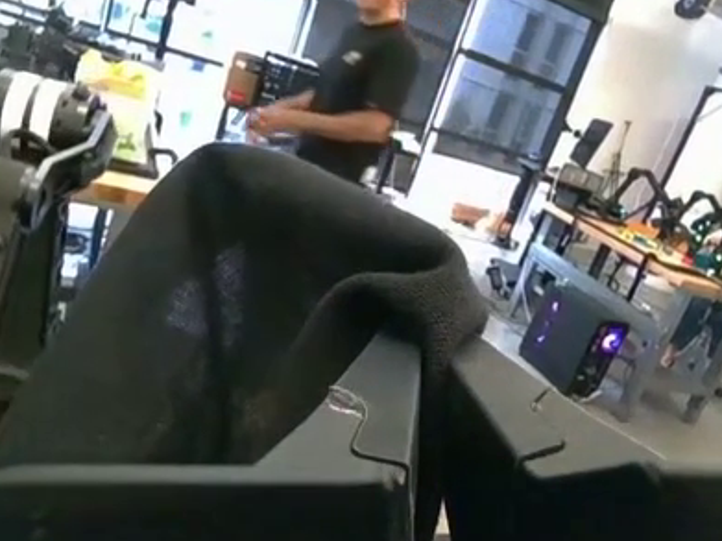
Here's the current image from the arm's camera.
Judging by eye, the spot at (551, 109) is 5.30 m from the camera.
The actual distance between the spot at (674, 300) and the spot at (682, 228) is close to 0.73 m.
Of the spot at (674, 300) and the spot at (682, 228), the camera is closer to the spot at (674, 300).
The spot at (591, 47) lies at roughly 5.09 m from the camera.
The vector from the spot at (551, 109) to the spot at (591, 47) has a length of 0.63 m.
The camera sees the spot at (626, 21) at a depth of 4.94 m.
Seen from the camera, the spot at (697, 218) lies at a depth of 3.55 m.
